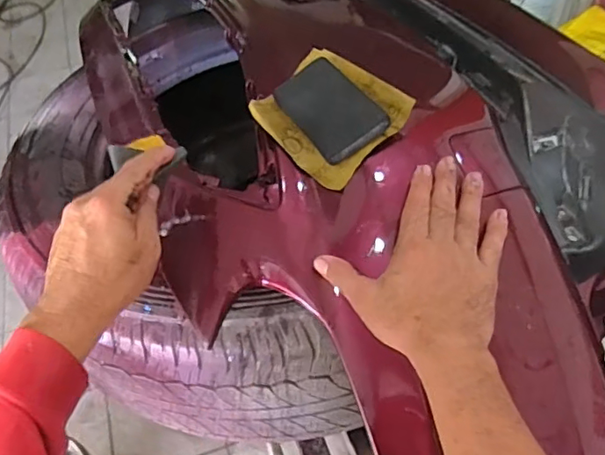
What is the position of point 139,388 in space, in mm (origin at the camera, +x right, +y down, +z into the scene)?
(-175, 173, 593)

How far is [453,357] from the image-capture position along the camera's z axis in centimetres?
38.5

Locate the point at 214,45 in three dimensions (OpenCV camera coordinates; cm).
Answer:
(-15.2, -31.6, 94.9)

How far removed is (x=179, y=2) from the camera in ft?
4.653

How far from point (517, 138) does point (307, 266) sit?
0.875 ft

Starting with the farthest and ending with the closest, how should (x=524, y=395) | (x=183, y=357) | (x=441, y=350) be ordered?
(x=183, y=357) > (x=524, y=395) > (x=441, y=350)

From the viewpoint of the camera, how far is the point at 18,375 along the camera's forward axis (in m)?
0.348

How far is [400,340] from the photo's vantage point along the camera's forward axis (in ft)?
1.364

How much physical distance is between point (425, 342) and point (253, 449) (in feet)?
4.019

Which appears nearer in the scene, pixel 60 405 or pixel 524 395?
pixel 60 405

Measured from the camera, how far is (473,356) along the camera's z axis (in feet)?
1.275

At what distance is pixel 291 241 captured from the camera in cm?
50.7

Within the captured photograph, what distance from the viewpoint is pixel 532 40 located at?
770mm

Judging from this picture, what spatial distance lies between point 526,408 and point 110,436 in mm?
1294

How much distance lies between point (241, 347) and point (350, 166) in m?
0.200

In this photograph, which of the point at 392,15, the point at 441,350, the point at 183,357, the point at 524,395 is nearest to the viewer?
the point at 441,350

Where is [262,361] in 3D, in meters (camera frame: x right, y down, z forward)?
(-0.038, 0.128, 0.530)

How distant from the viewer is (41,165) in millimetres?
716

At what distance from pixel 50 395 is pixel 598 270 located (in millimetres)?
497

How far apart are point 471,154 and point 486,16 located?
407 millimetres

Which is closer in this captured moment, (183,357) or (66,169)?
(183,357)

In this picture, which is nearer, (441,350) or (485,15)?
(441,350)

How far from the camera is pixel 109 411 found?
147.7 cm
